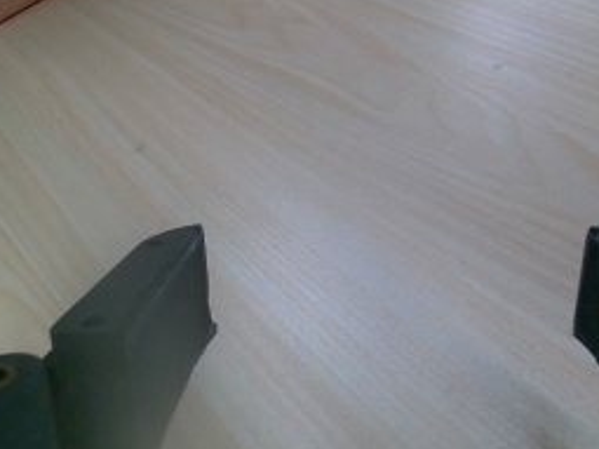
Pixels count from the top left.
Prompt: What's the front-to-back distance from the spot at pixel x=29, y=248 to the spot at pixel x=132, y=27, relative to the camera (mm)? Leave out the unit.
Response: 96

Prompt: How far into the scene is the spot at pixel x=224, y=372, counting from the camera (mm)? Leave out the unit.
Response: 159

Prompt: What depth would a depth sensor at the camera report for the spot at pixel x=252, y=142 (mm)? Leave out the unit.
Response: 220

Prompt: What distance separates the spot at pixel x=81, y=398 from the camera (mm)? Leave out the unit.
Response: 69

Prompt: Is the spot at pixel x=299, y=116 nearer to the camera than the spot at pixel x=198, y=377, or the other way round?
Response: spot at pixel x=198, y=377

